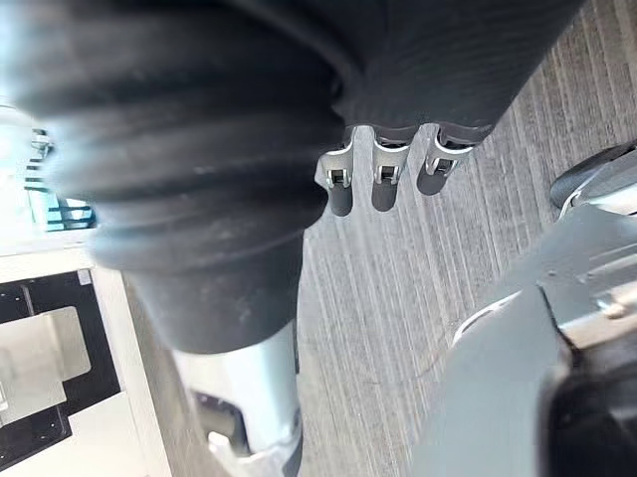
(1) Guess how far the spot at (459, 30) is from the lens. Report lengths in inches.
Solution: 3 inches
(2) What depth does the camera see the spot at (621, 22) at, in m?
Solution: 0.37 meters
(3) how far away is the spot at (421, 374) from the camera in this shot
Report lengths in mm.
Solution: 637 millimeters
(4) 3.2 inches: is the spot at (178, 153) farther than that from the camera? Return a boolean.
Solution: false
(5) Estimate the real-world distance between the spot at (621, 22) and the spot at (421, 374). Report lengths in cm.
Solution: 64 centimeters
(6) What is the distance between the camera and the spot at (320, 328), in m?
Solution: 0.78 meters
